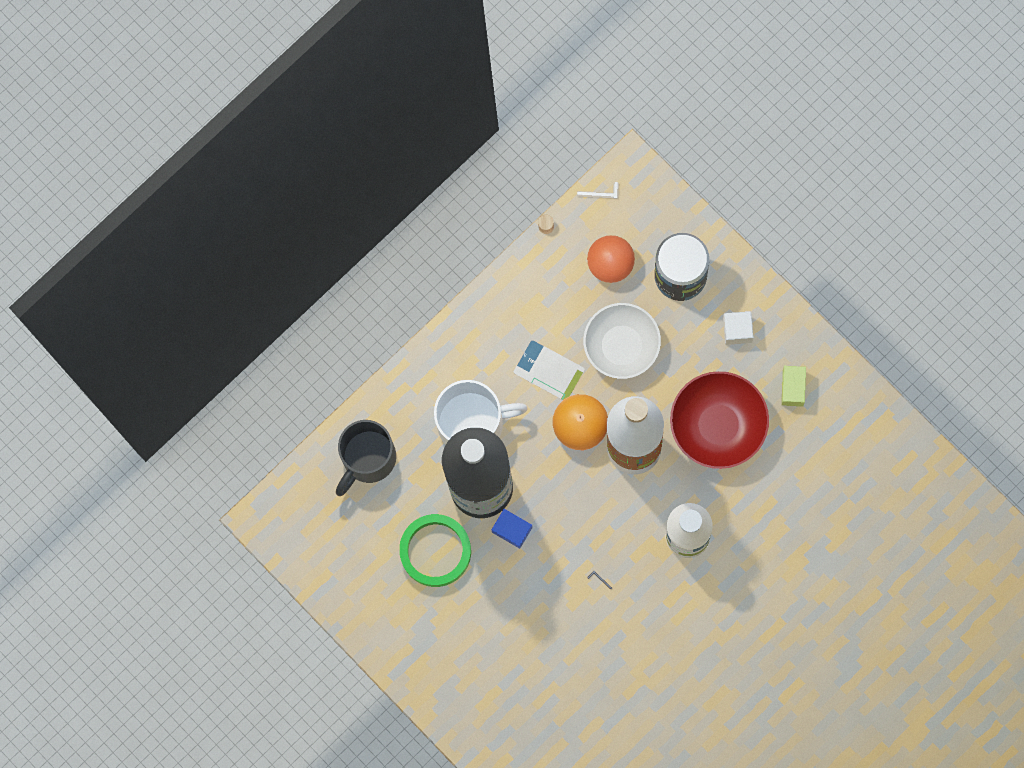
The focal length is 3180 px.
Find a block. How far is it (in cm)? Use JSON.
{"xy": [793, 386], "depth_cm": 439.5}
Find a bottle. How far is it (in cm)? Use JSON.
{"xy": [688, 530], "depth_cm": 424.6}
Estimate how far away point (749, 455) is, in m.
4.374
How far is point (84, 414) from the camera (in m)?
5.358
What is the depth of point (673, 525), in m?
4.280
